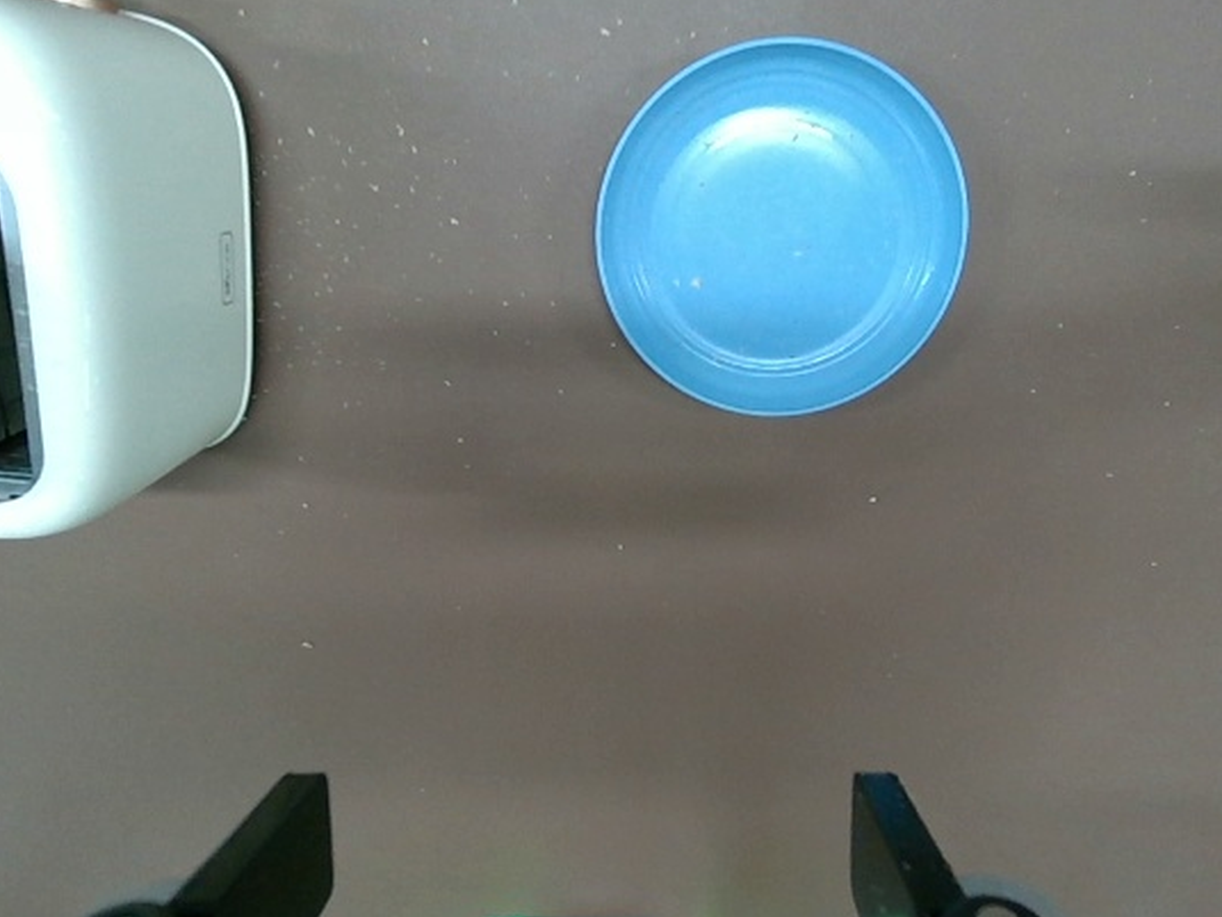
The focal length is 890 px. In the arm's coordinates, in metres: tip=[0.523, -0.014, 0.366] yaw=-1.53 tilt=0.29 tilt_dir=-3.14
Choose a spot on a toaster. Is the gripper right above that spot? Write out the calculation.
Toaster: pixel (83, 247)
Going straight down, the gripper lands at: (636, 337)
Error right in the image ~ -0.212 m
Error up in the image ~ 0.074 m
Image right, in the arm's axes = (cos(yaw), sin(yaw)) = (cos(-1.53), sin(-1.53)) = (0.041, -0.999)
Image up, in the arm's axes = (-sin(yaw), cos(yaw)) = (0.999, 0.041)
Move = error right * image right + error up * image up = -0.212 * (0.041, -0.999) + 0.074 * (0.999, 0.041) = (0.065, 0.215) m
New position = tip + move = (0.523, -0.014) + (0.065, 0.215) = (0.588, 0.201) m
Length of the move = sqrt(0.065**2 + 0.215**2) = 0.225 m
Lined up (within 0.02 m)? 0.225 >= 0.02, so no
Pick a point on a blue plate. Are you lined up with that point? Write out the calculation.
Blue plate: pixel (783, 208)
Going straight down, the gripper lands at: (636, 337)
Error right in the image ~ 0.083 m
Error up in the image ~ 0.066 m
Image right, in the arm's axes = (cos(yaw), sin(yaw)) = (cos(-1.53), sin(-1.53)) = (0.041, -0.999)
Image up, in the arm's axes = (-sin(yaw), cos(yaw)) = (0.999, 0.041)
Move = error right * image right + error up * image up = 0.083 * (0.041, -0.999) + 0.066 * (0.999, 0.041) = (0.069, -0.080) m
New position = tip + move = (0.523, -0.014) + (0.069, -0.080) = (0.592, -0.094) m
Length of the move = sqrt(0.069**2 + (-0.080)**2) = 0.106 m
Lined up (within 0.02 m)? 0.106 >= 0.02, so no
